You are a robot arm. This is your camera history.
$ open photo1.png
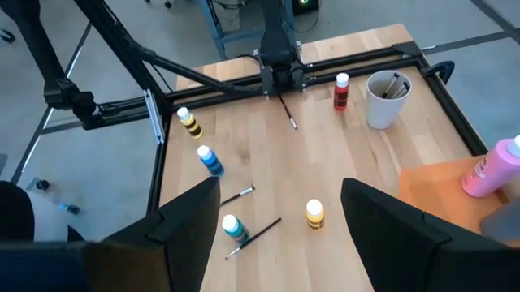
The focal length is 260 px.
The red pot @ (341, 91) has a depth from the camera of 63.5 centimetres.
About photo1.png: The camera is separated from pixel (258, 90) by 76.0 centimetres.
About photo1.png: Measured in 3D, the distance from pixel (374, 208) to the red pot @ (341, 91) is 59.7 centimetres.
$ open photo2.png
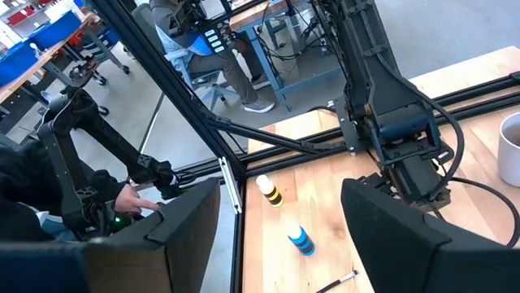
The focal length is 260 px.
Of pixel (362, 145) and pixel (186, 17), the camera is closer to pixel (362, 145).
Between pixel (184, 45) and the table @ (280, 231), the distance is 156.9 centimetres.
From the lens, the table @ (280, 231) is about 60.6 centimetres away.
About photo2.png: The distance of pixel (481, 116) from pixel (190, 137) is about 229.4 centimetres.
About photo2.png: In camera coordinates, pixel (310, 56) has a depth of 218.5 centimetres.
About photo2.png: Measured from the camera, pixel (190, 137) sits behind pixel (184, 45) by 77.7 centimetres.
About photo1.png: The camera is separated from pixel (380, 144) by 61.1 centimetres.
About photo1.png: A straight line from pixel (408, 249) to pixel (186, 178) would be 64.0 centimetres long.
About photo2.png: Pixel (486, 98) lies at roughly 59.9 centimetres from the camera.
